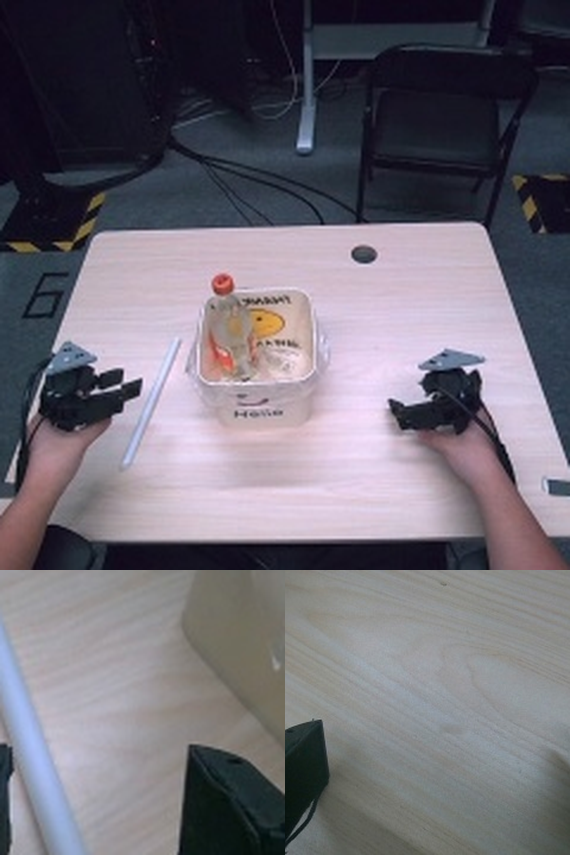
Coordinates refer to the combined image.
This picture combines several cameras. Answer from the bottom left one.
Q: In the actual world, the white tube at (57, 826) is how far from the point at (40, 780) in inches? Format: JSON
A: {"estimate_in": 0.8}
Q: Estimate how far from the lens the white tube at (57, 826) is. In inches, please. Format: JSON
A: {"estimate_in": 6.9}
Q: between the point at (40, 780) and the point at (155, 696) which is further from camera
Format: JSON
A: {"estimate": "point at (155, 696)"}
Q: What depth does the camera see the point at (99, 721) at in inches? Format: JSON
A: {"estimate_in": 8.5}
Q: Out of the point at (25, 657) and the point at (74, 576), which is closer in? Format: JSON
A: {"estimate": "point at (25, 657)"}
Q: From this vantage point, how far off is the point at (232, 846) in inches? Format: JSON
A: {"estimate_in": 3.4}
